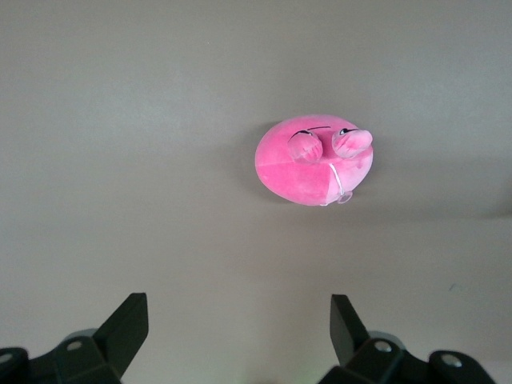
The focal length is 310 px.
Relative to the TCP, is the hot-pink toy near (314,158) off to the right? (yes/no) Yes
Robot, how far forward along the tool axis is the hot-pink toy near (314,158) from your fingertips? About 24.0 cm along the axis.
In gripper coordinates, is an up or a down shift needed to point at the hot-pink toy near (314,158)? Move the gripper up.
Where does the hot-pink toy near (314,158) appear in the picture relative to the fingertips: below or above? The hot-pink toy near (314,158) appears above the fingertips in the picture.
